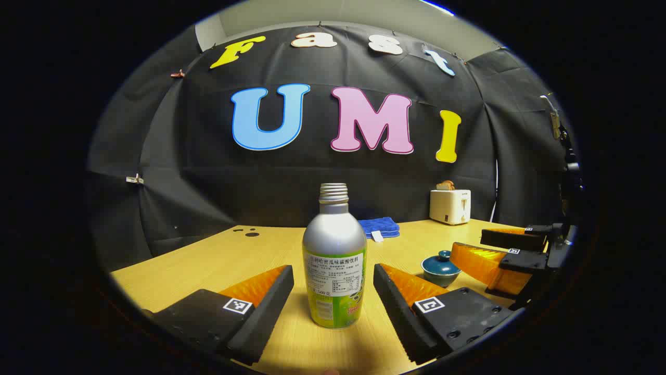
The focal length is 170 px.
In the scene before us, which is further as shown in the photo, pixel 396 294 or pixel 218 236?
pixel 218 236

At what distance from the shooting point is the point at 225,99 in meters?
0.49

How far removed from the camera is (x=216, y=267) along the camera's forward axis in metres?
0.25

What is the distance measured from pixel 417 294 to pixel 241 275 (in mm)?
306

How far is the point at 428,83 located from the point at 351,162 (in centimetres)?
63.6

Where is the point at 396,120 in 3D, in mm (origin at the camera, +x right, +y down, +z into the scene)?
(250, -308, 568)

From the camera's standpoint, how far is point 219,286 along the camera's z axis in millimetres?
191

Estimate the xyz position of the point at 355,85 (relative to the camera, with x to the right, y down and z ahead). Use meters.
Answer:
(0.089, -0.476, 0.542)

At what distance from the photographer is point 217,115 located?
19.69 inches

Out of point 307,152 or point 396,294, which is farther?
point 307,152

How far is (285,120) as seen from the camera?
52.7 cm

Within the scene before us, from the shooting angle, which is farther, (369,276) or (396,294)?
(369,276)

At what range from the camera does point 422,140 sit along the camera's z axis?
1.979 feet

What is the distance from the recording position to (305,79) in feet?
1.71

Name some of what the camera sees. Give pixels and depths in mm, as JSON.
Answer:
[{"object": "cup", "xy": [440, 268], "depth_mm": 179}, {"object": "towel", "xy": [380, 227], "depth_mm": 535}, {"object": "bottle", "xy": [335, 261], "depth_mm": 129}, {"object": "table", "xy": [208, 261], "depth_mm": 272}]

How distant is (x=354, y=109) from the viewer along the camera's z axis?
55.1 centimetres

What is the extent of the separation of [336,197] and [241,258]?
1.092 feet

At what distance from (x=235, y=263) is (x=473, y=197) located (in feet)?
3.25
